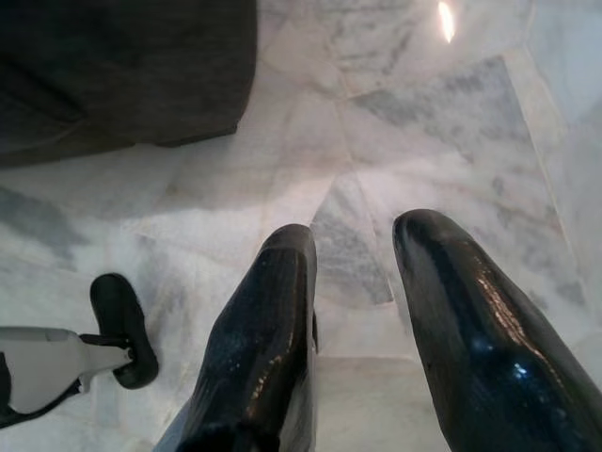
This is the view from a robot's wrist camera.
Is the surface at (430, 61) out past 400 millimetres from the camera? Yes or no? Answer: yes
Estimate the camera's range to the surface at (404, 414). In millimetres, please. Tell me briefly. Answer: From the viewpoint of this photo, the surface at (404, 414) is 619 millimetres away.
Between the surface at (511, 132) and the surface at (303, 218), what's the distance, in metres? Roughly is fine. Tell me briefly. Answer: Measured point to point, the surface at (511, 132) and the surface at (303, 218) are 0.40 metres apart.
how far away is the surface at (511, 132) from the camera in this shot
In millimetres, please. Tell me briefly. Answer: The surface at (511, 132) has a depth from the camera of 666 millimetres.
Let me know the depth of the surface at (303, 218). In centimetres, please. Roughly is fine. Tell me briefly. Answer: The z-distance from the camera to the surface at (303, 218) is 65 centimetres.
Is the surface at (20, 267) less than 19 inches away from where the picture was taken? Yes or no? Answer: no
